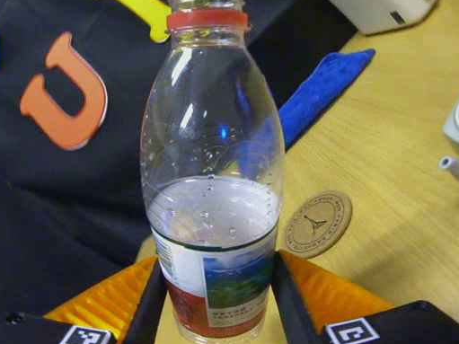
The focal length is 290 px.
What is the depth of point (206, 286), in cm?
10.3
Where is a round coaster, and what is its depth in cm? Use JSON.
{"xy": [315, 227], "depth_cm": 25.9}
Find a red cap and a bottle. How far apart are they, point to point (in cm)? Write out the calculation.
Red cap: at (227, 18), depth ≈ 9.2 cm
Bottle: at (211, 155), depth ≈ 9.4 cm
Gap in the image plane ≈ 5.4 cm
Depth gap = 9.4 - 9.2 = 0.2 cm
Straight-line distance = sqrt(gap in the image plane^2 + depth gap^2) = sqrt(5.4^2 + 0.2^2) = 5.4 cm
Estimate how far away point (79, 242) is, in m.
0.764
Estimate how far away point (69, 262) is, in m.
0.700
